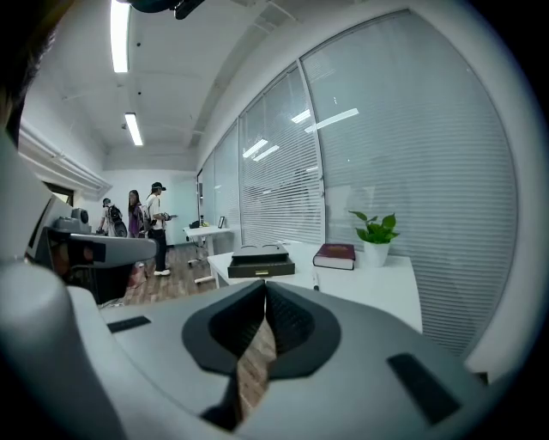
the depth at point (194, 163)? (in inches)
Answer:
152.9 inches.
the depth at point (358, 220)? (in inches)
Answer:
24.5 inches.
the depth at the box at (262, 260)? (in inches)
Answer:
21.0 inches.
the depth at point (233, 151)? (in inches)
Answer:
67.6 inches.
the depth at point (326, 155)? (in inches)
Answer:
28.8 inches.
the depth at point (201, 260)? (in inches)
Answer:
100.4 inches.
